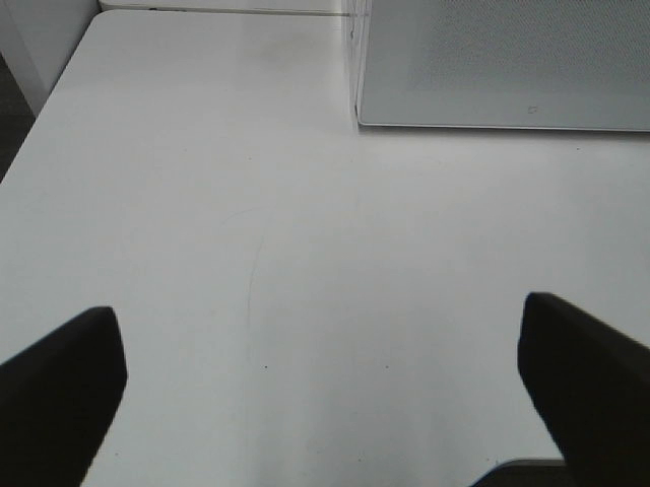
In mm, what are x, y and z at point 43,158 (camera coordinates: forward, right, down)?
(503, -278, -62)

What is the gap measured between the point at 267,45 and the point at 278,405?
459 mm

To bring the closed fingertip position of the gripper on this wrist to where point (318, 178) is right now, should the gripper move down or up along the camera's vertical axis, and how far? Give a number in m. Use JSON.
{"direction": "up", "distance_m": 0.074}

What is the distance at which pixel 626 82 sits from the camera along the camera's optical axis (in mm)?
484

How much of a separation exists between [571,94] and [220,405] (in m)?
0.428

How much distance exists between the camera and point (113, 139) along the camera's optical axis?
0.523m

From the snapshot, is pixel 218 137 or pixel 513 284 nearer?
pixel 513 284

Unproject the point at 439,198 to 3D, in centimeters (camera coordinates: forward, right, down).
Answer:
(47.6, 11.0, -2.2)

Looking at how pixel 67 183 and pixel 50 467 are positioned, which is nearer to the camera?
pixel 50 467

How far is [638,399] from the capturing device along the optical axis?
0.267ft

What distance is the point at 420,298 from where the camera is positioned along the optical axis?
0.406 metres

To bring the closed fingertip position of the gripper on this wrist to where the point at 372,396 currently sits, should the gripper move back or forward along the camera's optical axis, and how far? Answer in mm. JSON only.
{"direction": "forward", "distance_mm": 234}

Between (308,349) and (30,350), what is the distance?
294mm

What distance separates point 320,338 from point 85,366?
28.9cm

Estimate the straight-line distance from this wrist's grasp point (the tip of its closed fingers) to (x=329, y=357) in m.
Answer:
0.262

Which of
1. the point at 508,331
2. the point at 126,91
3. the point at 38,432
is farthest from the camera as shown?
the point at 126,91

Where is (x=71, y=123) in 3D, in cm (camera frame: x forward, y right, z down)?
(53.9, -26.8, -10.5)

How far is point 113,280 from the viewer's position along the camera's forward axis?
0.413 metres

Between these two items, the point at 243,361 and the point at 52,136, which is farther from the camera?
the point at 52,136

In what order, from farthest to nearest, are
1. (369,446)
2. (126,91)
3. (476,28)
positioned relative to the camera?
(126,91) > (476,28) > (369,446)

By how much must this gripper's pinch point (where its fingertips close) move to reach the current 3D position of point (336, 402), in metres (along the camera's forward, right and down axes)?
(0.231, 0.010, 0.095)

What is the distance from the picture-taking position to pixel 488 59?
1.526ft

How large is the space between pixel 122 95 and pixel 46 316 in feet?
0.922

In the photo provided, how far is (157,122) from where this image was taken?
1.779 ft

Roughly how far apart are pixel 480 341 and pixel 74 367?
1.105 feet

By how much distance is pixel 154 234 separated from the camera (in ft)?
1.458

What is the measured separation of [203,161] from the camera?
0.504 meters
